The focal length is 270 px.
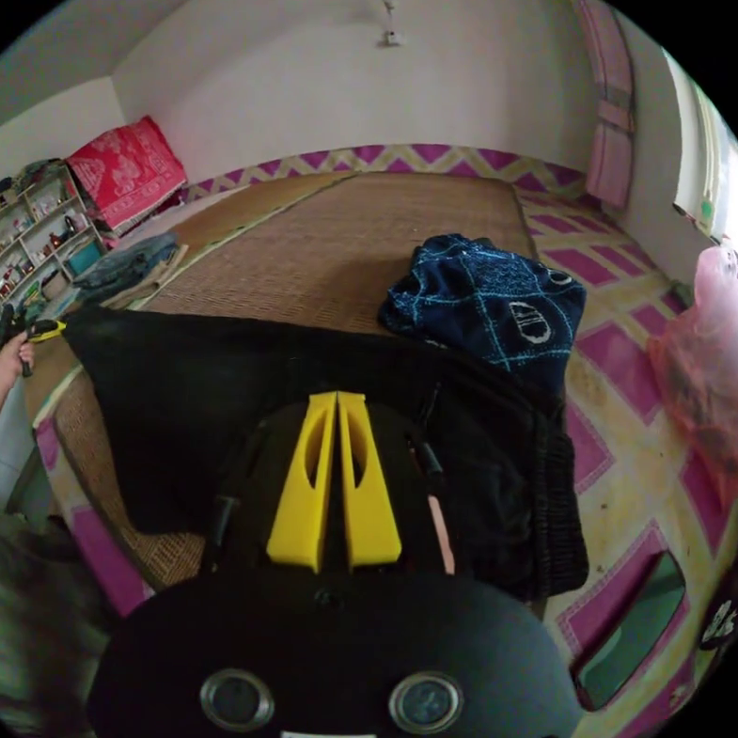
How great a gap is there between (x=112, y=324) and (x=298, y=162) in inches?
68.80

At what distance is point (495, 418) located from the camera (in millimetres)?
266

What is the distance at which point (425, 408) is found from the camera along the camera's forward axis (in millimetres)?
287

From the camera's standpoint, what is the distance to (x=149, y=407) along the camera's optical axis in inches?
13.22

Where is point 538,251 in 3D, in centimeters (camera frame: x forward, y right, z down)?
(62.1, 45.8, -32.3)

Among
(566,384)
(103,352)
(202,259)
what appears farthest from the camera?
(202,259)

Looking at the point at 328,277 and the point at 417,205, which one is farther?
the point at 417,205

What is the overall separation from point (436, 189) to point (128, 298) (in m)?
1.276

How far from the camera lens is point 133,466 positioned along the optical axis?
0.894 feet

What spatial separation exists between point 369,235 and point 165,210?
101.40 inches

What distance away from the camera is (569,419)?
0.297 m

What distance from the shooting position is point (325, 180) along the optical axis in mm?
1349

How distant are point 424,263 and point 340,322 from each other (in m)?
0.164

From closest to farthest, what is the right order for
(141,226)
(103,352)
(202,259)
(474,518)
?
(474,518), (103,352), (202,259), (141,226)

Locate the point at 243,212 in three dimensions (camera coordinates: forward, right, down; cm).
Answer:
(109.1, -57.6, -76.2)

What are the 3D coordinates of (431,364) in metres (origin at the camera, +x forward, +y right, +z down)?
(0.322, 0.076, -0.006)

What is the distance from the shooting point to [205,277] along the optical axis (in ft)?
2.106

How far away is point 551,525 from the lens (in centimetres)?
18.2

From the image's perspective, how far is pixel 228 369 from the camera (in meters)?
0.365

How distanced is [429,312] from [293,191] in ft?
4.330

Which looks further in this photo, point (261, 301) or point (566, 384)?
point (261, 301)

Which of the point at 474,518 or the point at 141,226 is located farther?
the point at 141,226

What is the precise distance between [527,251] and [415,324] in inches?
19.54
